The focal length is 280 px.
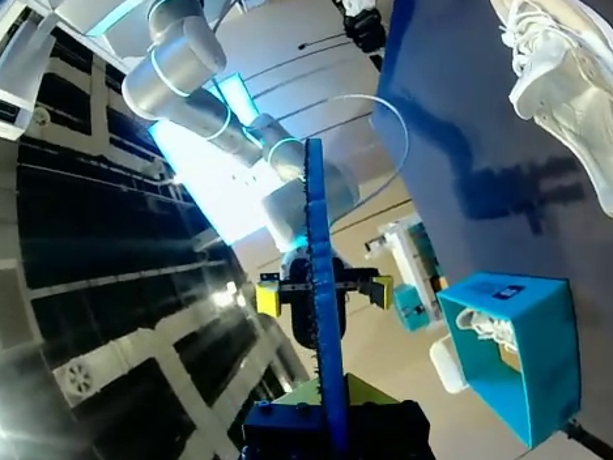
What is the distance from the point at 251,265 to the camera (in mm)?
2337

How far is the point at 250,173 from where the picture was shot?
70.00 inches

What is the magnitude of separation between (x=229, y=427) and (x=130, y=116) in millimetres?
7326

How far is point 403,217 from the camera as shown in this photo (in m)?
2.200

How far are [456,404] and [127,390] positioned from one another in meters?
4.325

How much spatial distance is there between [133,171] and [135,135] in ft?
3.822

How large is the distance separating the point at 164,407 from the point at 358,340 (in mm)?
3465

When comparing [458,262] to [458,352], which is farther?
[458,262]

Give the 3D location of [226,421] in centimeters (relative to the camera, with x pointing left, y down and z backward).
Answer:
(164.8, 353.0, -418.0)

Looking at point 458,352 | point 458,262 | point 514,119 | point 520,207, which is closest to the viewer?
point 514,119

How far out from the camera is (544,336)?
0.286 m

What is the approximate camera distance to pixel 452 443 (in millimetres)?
1455

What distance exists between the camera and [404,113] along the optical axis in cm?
70.9

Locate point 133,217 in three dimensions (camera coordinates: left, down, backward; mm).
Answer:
(3521, -374, -4856)

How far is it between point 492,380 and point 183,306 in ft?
17.663

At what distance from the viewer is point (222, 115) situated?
20.81 inches

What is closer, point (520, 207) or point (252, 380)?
point (520, 207)

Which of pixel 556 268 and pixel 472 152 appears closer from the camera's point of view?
pixel 556 268

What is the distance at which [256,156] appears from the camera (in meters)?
0.642

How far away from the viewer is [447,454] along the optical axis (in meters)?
1.389

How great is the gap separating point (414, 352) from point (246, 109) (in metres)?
2.529

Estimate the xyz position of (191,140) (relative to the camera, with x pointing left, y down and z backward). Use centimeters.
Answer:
(72.0, -57.1, -156.1)

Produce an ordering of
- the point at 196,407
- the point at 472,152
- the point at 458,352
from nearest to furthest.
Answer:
the point at 472,152, the point at 458,352, the point at 196,407
